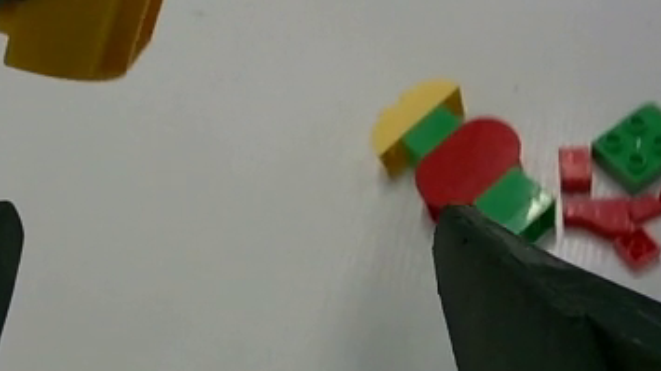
Suppose the photo fades out column by column, beginning on the right. Is the yellow curved lego at (438, 92) gone before the middle of the picture?
a. no b. yes
-> b.
To swap the yellow curved lego at (438, 92) and the green lego at (648, 140), which way should someone at the camera slide the yellow curved lego at (438, 92), left or right?
a. right b. left
-> a.
